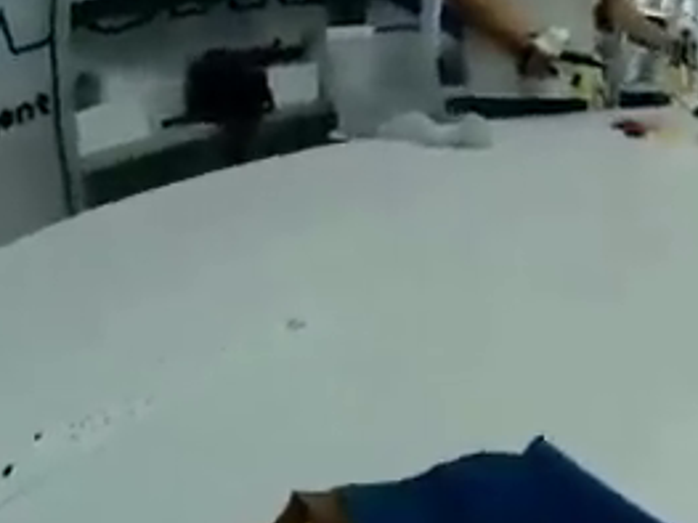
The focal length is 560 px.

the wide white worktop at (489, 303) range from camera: 0.40 metres.
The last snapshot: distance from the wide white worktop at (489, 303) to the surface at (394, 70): 2.01 metres.
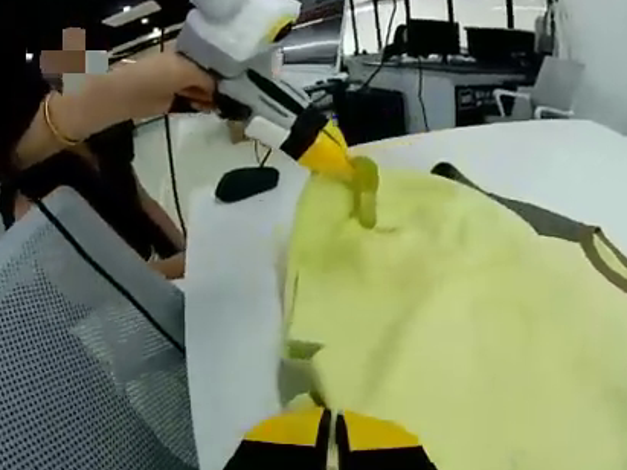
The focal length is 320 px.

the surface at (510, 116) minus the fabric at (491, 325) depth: 1.64 metres.
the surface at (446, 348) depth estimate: 0.18 metres.
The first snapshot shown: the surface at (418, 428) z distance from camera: 0.28 metres.
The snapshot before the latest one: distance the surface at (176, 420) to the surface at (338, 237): 0.28 metres.
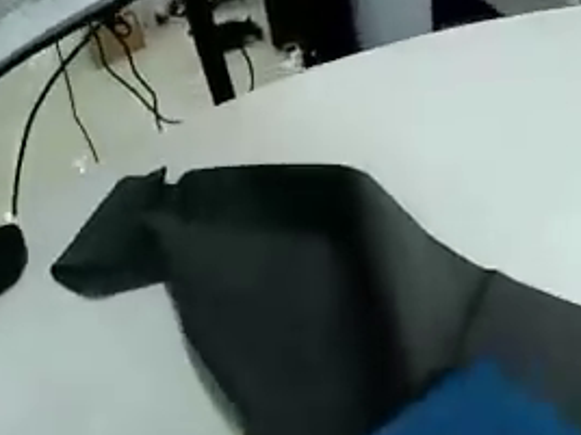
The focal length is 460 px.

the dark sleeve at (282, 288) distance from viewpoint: 0.21 metres.
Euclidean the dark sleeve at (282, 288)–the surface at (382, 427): 0.08 metres.
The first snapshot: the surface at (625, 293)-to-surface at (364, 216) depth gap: 0.22 metres.
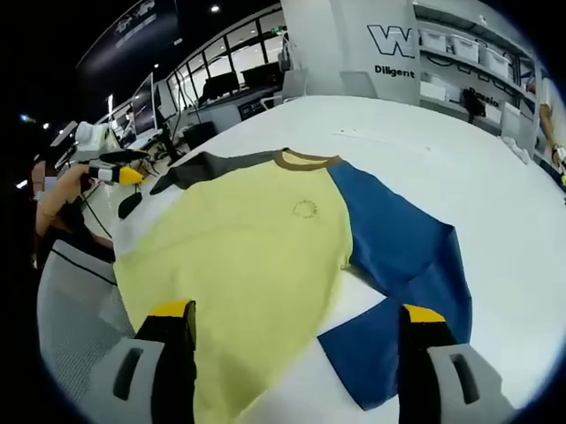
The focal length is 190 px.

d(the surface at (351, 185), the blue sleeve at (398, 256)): 0.13 metres.
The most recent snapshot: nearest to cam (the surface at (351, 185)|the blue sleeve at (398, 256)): The blue sleeve at (398, 256).
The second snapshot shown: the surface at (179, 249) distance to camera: 0.85 metres.
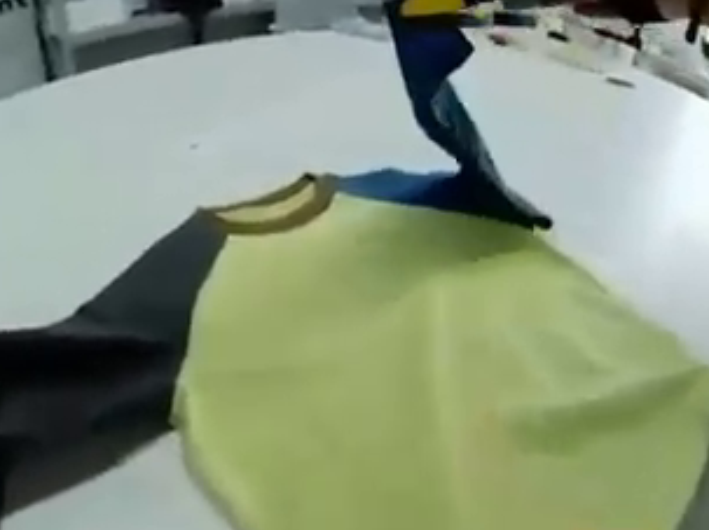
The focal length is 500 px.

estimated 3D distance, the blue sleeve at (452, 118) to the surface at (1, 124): 0.74 metres.
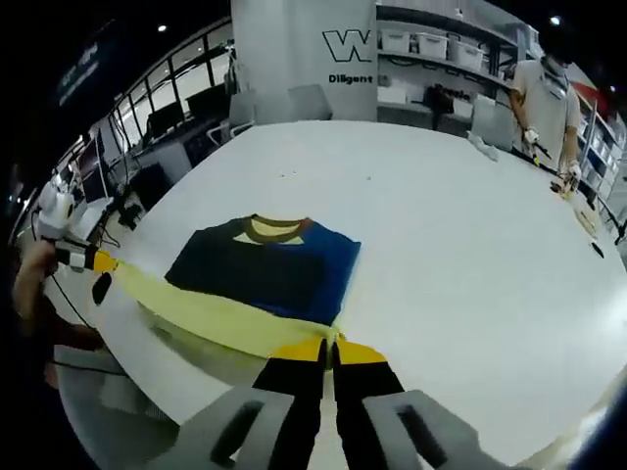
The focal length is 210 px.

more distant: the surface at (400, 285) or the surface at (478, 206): The surface at (478, 206).
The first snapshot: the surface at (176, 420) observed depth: 0.31 metres.
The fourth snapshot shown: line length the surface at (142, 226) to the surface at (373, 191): 0.45 metres.
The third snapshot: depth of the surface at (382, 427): 0.15 metres.
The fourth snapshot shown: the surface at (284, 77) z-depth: 1.96 metres.
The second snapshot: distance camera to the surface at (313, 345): 0.21 metres.
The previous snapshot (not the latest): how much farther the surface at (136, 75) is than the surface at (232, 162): 0.33 metres.
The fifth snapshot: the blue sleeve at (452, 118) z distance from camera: 0.40 metres.
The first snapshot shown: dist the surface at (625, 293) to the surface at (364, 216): 0.30 metres.
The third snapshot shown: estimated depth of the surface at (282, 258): 0.23 metres.
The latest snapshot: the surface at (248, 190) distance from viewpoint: 0.51 metres.
